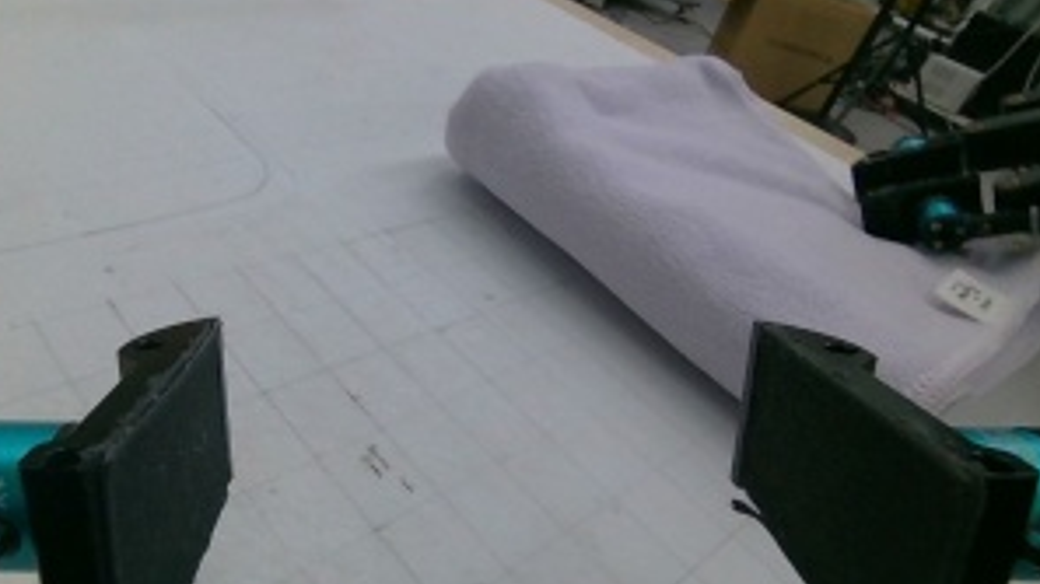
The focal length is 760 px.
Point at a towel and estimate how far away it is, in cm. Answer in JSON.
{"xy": [642, 159], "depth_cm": 26.8}
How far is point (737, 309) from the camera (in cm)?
21.6
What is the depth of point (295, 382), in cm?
19.7
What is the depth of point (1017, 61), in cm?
268.3
